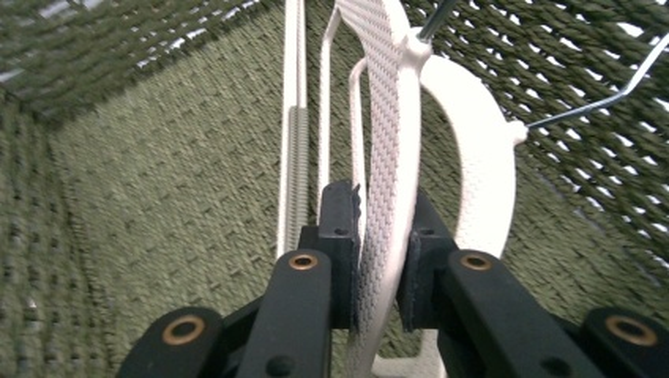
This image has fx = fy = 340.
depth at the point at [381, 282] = 0.080 metres.
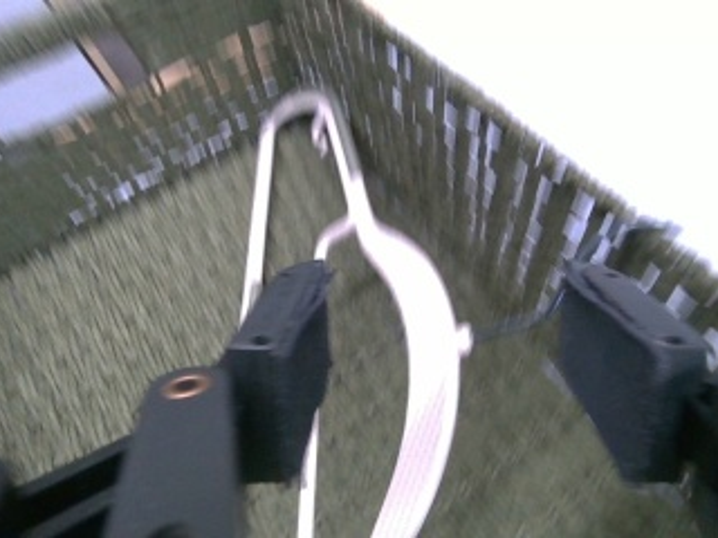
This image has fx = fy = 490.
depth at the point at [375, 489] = 0.206 metres.
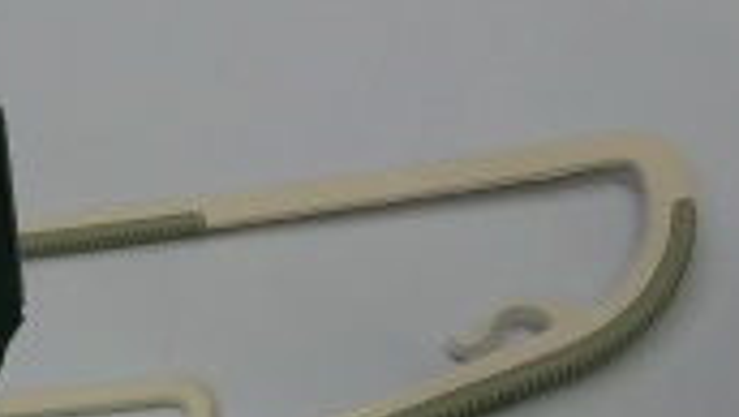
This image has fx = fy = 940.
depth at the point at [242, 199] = 0.272 metres.
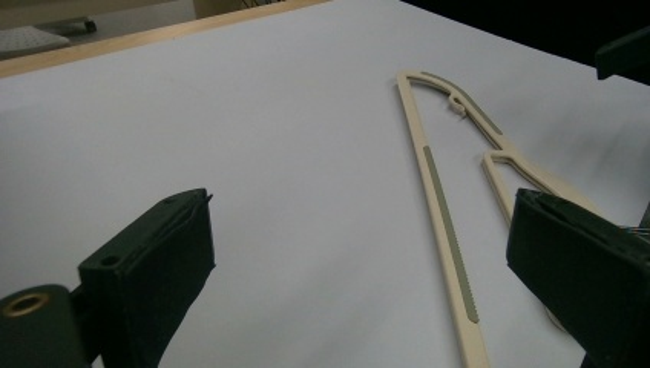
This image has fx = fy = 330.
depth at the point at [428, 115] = 0.332 metres.
